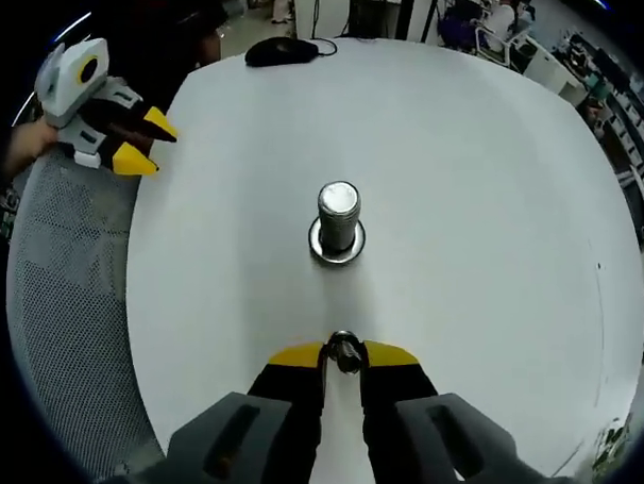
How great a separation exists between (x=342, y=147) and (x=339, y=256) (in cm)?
10.6

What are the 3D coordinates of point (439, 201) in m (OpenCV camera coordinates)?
(0.097, -0.034, 0.166)

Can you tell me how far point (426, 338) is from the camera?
13.4 cm

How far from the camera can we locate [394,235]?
0.159 m

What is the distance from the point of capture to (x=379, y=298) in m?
0.145

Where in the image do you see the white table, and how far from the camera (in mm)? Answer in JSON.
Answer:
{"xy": [490, 203], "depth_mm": 164}

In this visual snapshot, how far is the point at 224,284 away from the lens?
15.3cm

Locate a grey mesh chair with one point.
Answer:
(70, 310)

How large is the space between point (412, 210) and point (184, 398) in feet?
0.798

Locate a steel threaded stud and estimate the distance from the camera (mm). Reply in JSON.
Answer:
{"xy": [337, 207], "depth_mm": 92}

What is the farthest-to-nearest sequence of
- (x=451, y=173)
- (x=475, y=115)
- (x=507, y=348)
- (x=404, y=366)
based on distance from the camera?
1. (x=475, y=115)
2. (x=451, y=173)
3. (x=507, y=348)
4. (x=404, y=366)

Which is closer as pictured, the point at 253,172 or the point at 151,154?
the point at 253,172

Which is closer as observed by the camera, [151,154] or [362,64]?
[151,154]

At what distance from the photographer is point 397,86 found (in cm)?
22.0

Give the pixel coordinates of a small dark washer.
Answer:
[345, 350]

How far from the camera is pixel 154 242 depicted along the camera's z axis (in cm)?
16.7

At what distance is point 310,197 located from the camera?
6.74 inches

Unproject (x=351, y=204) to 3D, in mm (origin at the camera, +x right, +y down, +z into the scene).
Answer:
(12, -16, 92)

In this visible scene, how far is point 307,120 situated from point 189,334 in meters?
0.219

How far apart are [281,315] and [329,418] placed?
3.26 inches

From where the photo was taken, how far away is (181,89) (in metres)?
0.259
